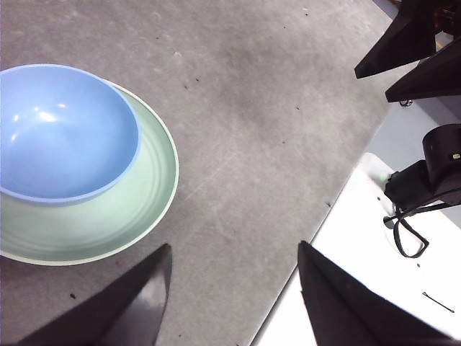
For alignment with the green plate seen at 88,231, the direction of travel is left.
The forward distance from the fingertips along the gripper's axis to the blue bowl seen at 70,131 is 19.5 cm.
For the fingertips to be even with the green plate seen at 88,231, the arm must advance 15.0 cm.
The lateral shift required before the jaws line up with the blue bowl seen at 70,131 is 15.4 cm to the left.
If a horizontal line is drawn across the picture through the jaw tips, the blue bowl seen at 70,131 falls above it.
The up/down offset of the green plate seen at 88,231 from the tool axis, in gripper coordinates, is 7.9 cm down.
